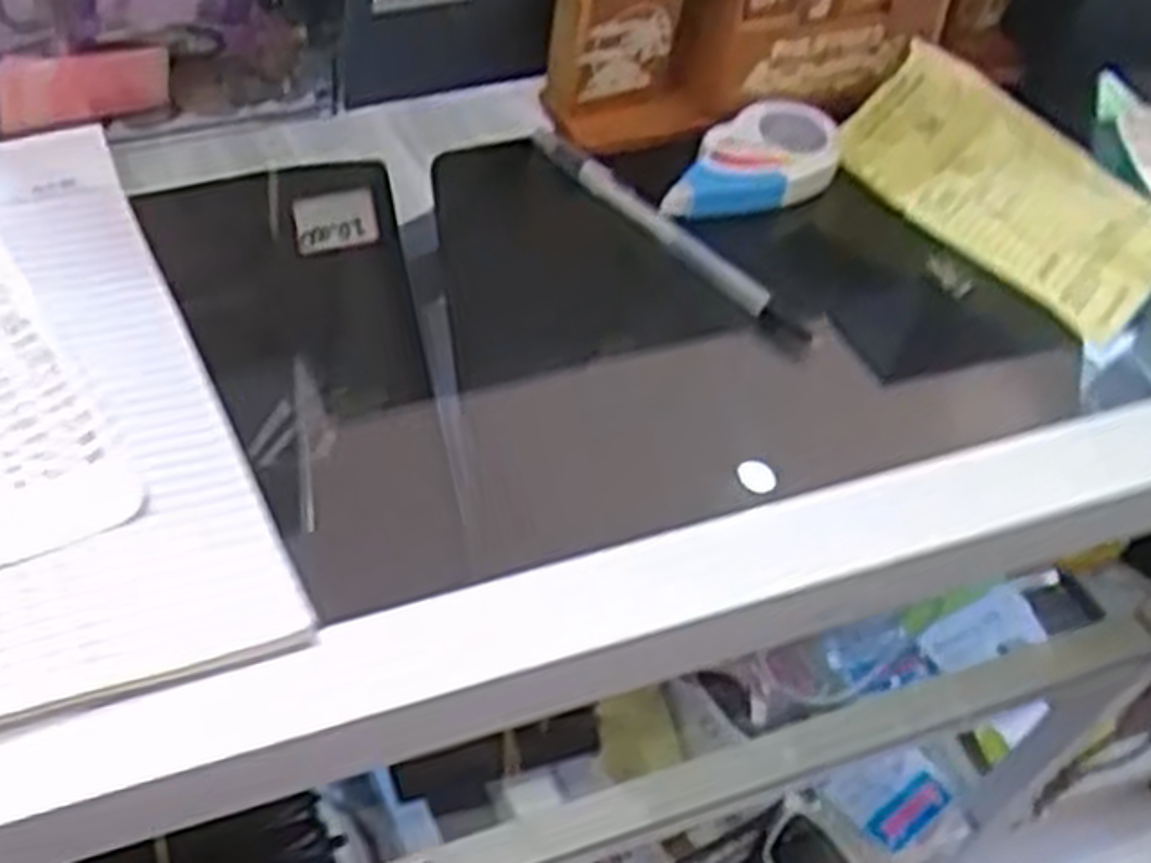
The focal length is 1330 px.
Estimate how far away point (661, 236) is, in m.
0.540
